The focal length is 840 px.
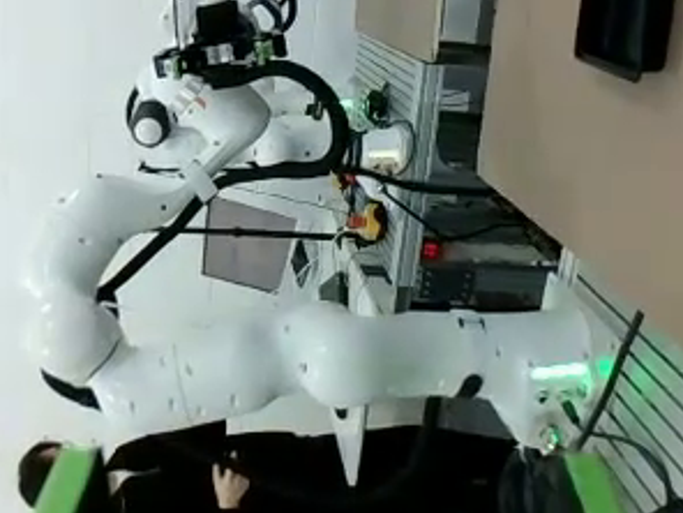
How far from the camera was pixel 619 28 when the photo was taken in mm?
727

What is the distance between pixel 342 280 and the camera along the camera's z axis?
2625 millimetres

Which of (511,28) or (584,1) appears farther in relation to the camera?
(511,28)

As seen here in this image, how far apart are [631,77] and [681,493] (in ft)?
1.489

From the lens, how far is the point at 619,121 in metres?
0.737

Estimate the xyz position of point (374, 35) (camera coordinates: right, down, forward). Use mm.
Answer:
(108, -699, 2562)

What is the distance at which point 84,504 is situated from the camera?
12.0 cm

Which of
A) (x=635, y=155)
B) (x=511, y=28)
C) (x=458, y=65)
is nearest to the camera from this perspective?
(x=635, y=155)

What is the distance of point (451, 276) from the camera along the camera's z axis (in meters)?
2.280

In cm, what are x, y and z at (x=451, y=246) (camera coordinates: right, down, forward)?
(31.8, -2.9, 238.1)

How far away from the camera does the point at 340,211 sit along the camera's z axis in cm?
276.2

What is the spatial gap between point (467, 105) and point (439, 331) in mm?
1375

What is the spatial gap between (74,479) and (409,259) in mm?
2080

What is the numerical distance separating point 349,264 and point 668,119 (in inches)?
75.38

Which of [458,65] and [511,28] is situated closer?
[511,28]

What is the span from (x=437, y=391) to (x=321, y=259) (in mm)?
1925

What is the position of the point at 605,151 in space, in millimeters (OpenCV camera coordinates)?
(255, -100, 766)

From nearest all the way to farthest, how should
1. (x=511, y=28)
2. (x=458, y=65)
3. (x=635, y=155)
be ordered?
(x=635, y=155) < (x=511, y=28) < (x=458, y=65)

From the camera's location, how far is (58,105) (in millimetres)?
3120

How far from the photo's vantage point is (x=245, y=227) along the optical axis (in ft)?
9.357

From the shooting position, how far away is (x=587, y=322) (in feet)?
3.469

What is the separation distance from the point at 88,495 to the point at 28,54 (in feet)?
10.699
